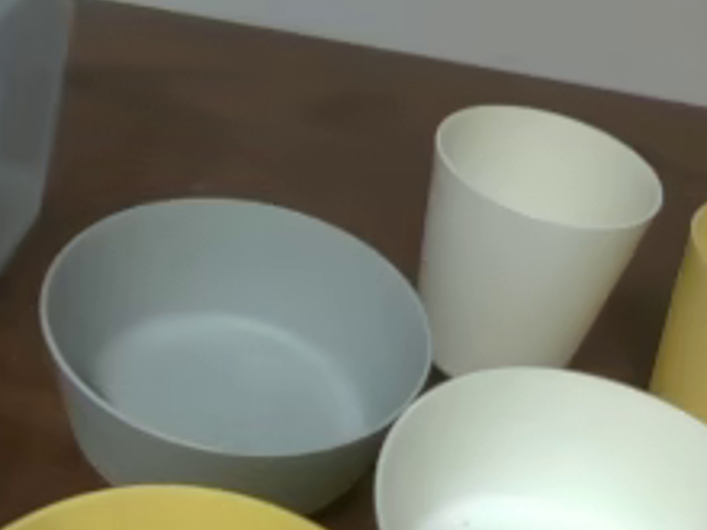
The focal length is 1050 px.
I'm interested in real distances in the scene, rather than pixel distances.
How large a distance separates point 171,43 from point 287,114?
3.64 inches

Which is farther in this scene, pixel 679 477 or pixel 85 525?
pixel 679 477

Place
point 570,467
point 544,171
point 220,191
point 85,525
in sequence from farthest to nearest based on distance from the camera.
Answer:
point 220,191 → point 544,171 → point 570,467 → point 85,525

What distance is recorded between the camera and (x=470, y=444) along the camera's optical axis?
0.322 m

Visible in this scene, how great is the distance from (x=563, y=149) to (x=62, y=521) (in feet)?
0.740

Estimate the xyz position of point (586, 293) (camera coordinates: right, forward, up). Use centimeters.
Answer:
(7.5, 34.9, -0.9)

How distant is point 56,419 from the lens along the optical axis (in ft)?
1.092

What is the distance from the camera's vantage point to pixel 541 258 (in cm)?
33.4

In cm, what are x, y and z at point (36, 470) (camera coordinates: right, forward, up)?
(-9.6, 31.5, -6.2)

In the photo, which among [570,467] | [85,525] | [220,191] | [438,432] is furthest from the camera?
[220,191]

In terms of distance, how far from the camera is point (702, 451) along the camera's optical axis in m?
0.316

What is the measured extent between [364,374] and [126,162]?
0.563 ft

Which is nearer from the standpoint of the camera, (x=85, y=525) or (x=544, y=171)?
(x=85, y=525)

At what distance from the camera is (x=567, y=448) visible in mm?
331

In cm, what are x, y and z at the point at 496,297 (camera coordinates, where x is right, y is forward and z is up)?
(4.6, 35.2, -1.0)

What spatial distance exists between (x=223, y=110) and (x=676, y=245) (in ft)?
0.740

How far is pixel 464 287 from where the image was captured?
1.176 ft

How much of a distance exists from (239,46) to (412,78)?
10.1 cm

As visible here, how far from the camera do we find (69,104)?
1.629ft

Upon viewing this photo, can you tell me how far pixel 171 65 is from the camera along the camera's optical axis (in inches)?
21.59

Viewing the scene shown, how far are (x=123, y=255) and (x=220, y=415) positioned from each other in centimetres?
6.3

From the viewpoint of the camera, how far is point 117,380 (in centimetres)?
35.0

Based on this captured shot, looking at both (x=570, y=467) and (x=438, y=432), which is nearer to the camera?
(x=438, y=432)
